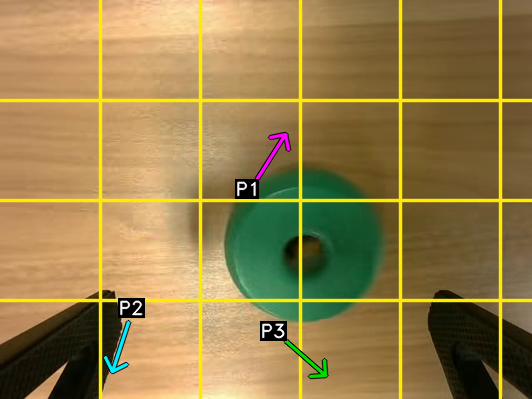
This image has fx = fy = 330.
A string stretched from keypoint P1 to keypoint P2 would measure 0.13 m.
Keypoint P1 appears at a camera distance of 0.12 m.
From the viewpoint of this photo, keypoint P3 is 0.15 m away.
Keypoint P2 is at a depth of 0.15 m.
